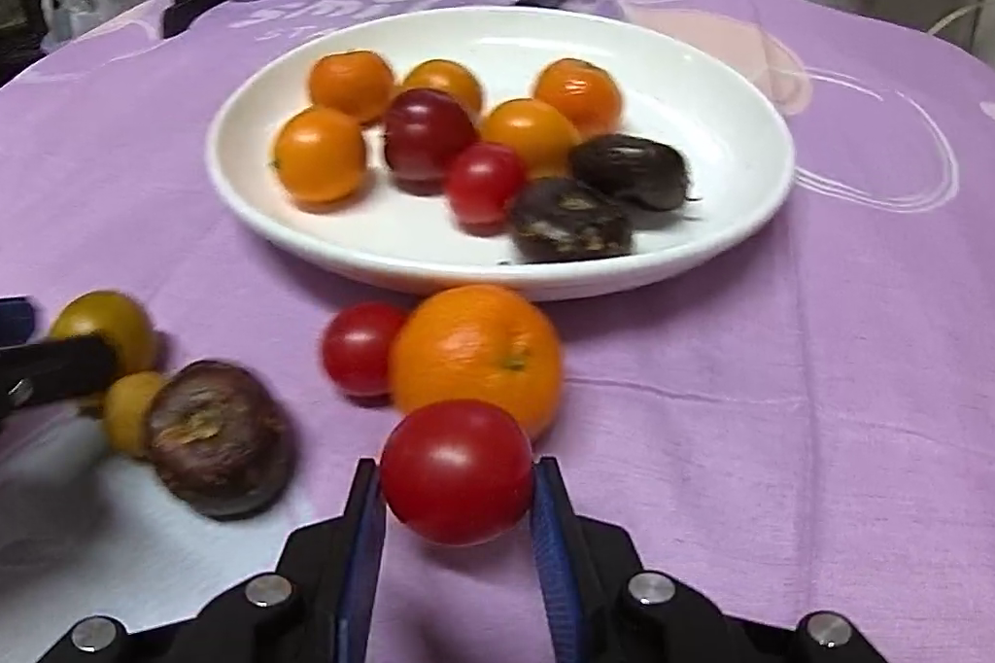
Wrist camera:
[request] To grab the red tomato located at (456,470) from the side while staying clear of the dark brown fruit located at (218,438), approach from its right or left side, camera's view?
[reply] Right.
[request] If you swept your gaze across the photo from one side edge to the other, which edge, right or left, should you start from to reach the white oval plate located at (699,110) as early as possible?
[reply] Right.
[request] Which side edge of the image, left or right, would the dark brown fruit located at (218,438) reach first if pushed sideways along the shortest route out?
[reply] Left.
